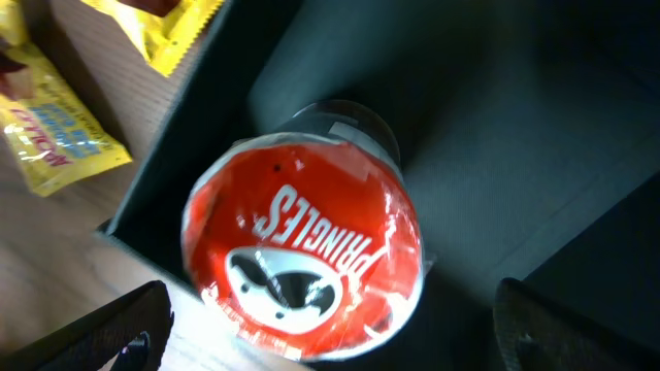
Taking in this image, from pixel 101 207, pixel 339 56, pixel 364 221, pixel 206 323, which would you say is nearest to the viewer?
pixel 364 221

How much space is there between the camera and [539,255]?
0.628ft

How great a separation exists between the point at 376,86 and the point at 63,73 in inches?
7.04

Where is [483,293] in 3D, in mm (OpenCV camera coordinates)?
(95, 67, 203)

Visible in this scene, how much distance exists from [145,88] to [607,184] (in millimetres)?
256

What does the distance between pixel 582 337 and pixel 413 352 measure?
7.08 inches

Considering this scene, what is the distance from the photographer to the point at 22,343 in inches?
10.69

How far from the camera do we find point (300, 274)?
3.26 inches

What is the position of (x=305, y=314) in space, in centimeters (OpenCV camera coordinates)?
(-0.5, 3.4, 8.6)

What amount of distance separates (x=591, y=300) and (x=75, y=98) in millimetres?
289

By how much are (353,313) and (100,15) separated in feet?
0.66

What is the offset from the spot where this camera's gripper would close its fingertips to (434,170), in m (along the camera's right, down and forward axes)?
(0.059, -0.042, 0.088)

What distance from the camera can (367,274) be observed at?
0.271 ft

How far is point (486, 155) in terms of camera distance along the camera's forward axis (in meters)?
0.18

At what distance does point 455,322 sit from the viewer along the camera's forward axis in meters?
0.21

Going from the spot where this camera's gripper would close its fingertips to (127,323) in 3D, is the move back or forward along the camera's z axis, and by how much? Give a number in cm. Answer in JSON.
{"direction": "back", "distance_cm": 2.0}

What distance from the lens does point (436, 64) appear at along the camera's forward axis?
165 millimetres

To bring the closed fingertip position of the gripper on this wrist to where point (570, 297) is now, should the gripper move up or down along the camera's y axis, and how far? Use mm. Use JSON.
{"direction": "down", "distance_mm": 22}

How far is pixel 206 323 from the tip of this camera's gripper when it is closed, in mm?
181

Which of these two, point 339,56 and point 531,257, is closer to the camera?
point 339,56

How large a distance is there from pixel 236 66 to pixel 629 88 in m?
0.18

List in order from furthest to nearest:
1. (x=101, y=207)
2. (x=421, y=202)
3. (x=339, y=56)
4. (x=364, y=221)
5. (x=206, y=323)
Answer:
(x=206, y=323)
(x=101, y=207)
(x=421, y=202)
(x=339, y=56)
(x=364, y=221)

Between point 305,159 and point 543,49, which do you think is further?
point 543,49

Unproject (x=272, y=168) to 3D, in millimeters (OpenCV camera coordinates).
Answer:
(-13, -4, 81)

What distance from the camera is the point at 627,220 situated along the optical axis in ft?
0.55

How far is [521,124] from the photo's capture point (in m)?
0.17

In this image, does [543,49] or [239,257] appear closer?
[239,257]
